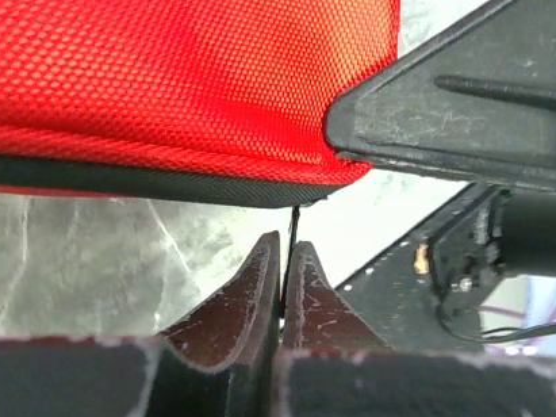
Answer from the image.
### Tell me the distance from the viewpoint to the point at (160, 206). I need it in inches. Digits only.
8.6

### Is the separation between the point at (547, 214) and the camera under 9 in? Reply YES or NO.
NO

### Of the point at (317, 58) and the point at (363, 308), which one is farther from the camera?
point at (363, 308)

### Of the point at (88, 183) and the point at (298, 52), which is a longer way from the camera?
point at (298, 52)

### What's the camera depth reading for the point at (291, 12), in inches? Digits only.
5.1

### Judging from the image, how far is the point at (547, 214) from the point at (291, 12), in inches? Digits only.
11.8

